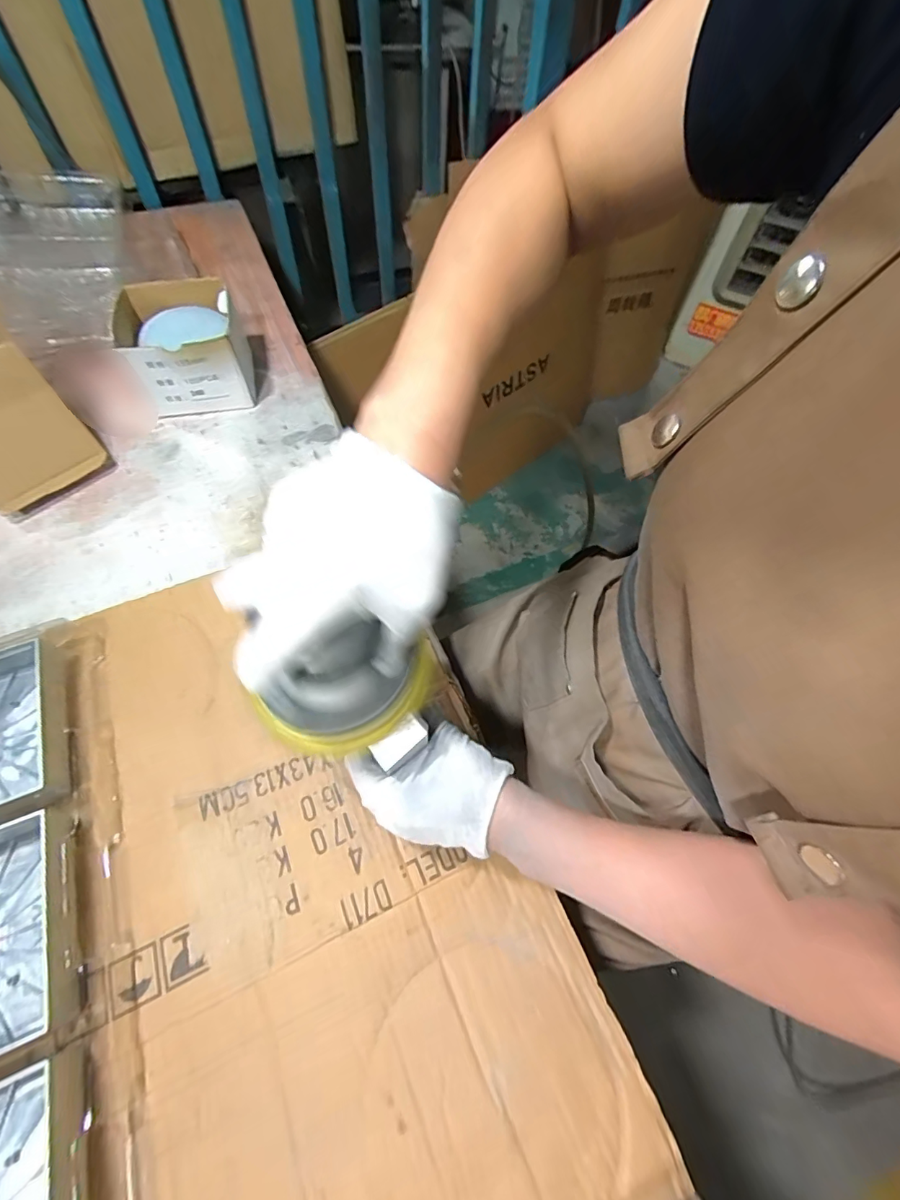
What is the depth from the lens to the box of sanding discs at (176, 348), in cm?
61.4
